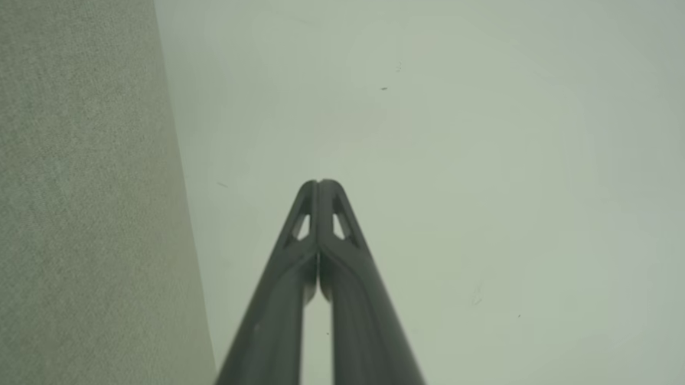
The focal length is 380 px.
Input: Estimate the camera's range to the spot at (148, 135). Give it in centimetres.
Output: approximately 25.4 centimetres
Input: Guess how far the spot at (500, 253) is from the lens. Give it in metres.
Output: approximately 0.669 metres
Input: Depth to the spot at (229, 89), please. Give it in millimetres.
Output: approximately 490 millimetres
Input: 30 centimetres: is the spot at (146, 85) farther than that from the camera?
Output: nope
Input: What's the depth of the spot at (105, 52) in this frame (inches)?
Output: approximately 7.3 inches
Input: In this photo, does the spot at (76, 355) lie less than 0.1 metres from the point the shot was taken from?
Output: nope
